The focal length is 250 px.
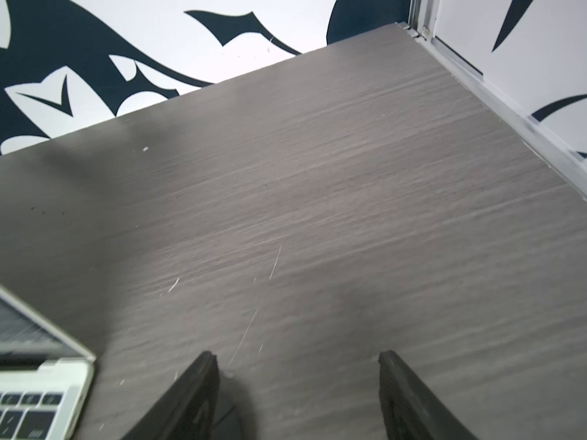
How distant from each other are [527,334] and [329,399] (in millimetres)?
128

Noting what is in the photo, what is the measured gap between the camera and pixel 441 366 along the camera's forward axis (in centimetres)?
14.7

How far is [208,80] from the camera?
1.399 feet

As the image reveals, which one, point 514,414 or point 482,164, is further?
point 482,164

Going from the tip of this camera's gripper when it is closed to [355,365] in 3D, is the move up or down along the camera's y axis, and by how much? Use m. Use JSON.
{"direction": "down", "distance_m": 0.036}

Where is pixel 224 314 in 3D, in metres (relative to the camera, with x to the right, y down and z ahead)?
(-0.053, 0.068, 0.192)

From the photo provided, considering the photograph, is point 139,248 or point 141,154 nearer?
point 139,248

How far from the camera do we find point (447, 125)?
26.2 centimetres

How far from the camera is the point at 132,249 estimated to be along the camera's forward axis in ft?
0.814

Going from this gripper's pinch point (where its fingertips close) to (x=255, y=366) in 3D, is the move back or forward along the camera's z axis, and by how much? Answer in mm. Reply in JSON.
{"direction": "forward", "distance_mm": 74}

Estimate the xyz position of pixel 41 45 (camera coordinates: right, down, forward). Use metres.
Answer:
(-0.358, -0.232, 0.365)

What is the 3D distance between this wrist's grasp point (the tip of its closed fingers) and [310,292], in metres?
0.094

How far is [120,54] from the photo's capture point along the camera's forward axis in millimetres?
385

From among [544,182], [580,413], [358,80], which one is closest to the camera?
[580,413]

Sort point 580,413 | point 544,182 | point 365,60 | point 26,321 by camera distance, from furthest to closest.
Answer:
point 365,60 > point 544,182 > point 26,321 > point 580,413

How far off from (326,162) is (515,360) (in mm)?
207

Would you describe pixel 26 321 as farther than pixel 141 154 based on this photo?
No

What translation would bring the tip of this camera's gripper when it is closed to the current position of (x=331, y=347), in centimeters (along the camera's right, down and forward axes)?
(2.2, 2.9, 7.0)

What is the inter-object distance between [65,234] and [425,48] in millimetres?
521

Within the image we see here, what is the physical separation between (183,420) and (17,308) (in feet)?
0.557

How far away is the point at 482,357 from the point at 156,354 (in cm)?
22.0

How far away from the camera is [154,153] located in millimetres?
343

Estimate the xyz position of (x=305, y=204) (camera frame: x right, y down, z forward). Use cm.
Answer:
(1.2, -1.3, 23.6)

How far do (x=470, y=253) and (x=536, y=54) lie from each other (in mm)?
262

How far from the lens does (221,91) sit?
40.8cm

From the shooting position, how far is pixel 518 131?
24.2cm

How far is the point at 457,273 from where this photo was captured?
17.4 centimetres
